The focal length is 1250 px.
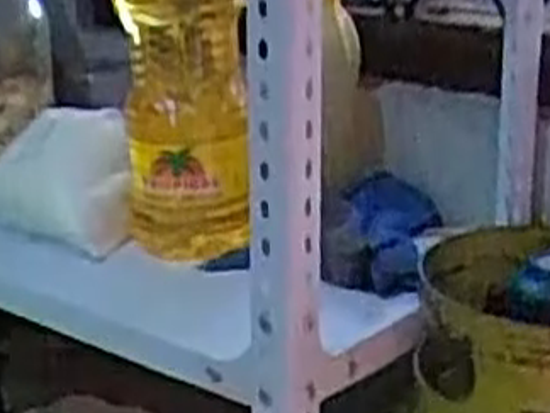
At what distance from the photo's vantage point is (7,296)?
98.7 centimetres

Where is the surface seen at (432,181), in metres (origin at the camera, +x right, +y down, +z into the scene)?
(0.126, -0.020, 1.023)

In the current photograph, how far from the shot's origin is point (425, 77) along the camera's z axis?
1023 millimetres

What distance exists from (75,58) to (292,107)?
0.540m

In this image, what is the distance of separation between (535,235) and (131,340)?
0.298 m

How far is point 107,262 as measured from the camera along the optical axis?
3.242 feet

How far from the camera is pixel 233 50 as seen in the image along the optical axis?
36.87 inches

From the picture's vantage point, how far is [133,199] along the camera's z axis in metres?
0.985

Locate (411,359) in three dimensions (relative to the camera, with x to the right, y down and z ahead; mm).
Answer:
(94, 106, 871)

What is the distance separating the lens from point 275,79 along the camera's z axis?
0.739m

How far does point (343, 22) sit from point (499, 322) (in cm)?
29.1

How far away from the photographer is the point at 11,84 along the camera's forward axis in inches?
44.85

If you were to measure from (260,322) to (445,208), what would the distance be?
282 millimetres

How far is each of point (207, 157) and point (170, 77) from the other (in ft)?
0.227

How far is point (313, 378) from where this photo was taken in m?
0.820

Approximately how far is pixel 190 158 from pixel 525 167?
0.250 meters

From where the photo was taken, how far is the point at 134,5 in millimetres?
927

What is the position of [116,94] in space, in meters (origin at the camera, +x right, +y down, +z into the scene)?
(-0.157, -0.111, 1.236)
